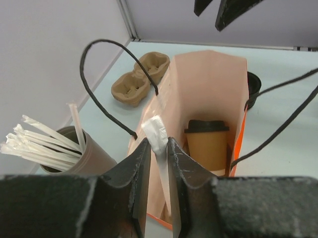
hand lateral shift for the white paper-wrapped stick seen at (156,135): 1mm left
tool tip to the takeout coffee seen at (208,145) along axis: 110mm
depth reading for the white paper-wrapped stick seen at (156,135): 138mm
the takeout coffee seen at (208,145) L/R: right
